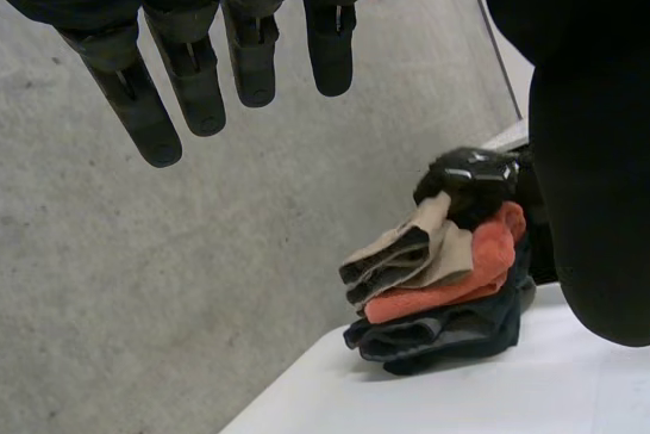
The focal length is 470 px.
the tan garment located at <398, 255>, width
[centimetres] 6.4 cm
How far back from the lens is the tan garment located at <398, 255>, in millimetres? 574 mm
